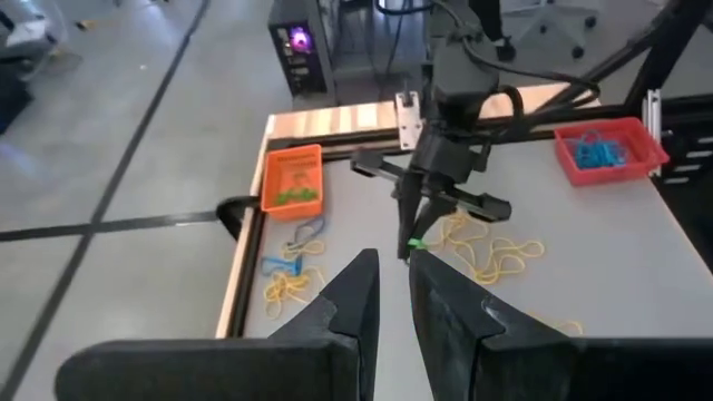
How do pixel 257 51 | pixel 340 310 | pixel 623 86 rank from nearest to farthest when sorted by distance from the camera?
1. pixel 340 310
2. pixel 623 86
3. pixel 257 51

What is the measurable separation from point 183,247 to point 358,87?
1.395 m

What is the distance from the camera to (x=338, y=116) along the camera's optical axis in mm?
877

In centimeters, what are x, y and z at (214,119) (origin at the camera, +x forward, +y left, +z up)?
(239.8, 97.1, 56.0)

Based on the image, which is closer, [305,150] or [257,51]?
[305,150]

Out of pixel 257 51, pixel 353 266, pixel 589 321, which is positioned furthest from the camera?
pixel 257 51

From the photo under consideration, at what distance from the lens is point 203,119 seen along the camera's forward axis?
7.928 feet

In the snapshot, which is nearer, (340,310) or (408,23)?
(340,310)

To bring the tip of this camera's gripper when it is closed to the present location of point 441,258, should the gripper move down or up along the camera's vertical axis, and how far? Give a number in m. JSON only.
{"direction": "down", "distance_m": 0.074}

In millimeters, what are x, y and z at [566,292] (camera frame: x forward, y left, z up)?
(546, -315, -135)

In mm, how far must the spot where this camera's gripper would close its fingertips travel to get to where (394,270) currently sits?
511

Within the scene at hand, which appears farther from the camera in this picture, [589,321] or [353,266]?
[589,321]

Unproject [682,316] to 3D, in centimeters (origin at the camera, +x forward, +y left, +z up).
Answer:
(50.3, -45.4, -16.0)

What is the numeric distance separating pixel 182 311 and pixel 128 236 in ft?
1.997

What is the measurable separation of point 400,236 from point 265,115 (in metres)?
2.150

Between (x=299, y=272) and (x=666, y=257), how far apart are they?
1.938ft

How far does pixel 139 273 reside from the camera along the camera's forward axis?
5.622ft

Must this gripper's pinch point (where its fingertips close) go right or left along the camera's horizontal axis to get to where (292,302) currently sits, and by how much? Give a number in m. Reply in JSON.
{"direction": "left", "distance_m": 0.122}

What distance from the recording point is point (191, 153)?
221.5cm

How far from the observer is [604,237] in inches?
23.30

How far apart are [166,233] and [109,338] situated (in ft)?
1.745

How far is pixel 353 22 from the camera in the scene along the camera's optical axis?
8.558 feet

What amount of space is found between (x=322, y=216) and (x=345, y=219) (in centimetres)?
4.7

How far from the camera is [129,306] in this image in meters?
1.611

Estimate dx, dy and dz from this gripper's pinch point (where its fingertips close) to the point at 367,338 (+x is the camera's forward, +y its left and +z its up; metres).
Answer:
(-0.041, 0.009, -0.006)

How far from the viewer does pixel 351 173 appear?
0.758 meters

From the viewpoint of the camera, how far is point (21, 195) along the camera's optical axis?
2.210m
